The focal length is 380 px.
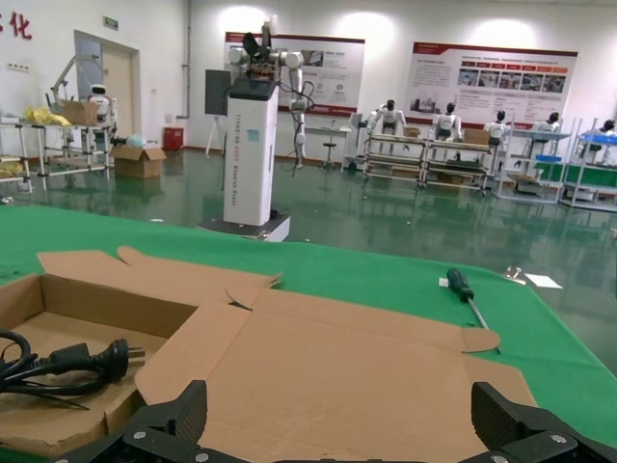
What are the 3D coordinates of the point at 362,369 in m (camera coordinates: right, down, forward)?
(0.049, 0.126, 0.350)

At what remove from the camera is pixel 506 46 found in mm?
6058

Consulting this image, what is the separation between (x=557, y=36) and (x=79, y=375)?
7654 mm

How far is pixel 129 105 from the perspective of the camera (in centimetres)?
618.7

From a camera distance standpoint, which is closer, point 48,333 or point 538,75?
point 48,333

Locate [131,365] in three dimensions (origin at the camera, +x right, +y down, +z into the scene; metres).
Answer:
(-0.189, 0.139, 0.396)

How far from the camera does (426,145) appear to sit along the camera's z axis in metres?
6.176

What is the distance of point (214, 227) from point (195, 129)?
5265 millimetres

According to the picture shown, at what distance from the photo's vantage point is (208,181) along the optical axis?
5.231m

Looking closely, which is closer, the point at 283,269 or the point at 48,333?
the point at 48,333

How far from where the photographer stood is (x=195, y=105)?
7.039 meters

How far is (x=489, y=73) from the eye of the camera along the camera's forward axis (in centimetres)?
618.1

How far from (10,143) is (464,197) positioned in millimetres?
5791

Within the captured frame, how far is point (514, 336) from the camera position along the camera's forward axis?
533mm

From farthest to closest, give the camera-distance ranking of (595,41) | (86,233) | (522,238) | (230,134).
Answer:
(595,41), (522,238), (230,134), (86,233)

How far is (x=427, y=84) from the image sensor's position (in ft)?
20.883

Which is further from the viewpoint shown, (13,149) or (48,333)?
(13,149)

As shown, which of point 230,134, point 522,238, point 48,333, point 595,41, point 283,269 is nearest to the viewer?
point 48,333

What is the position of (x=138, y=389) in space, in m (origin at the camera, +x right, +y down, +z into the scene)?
(-0.129, 0.116, 0.280)

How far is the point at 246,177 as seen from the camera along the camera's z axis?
2538 mm

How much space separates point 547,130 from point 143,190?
623.3 centimetres

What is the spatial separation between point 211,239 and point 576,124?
722.2 centimetres

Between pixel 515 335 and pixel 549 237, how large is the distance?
425.2cm
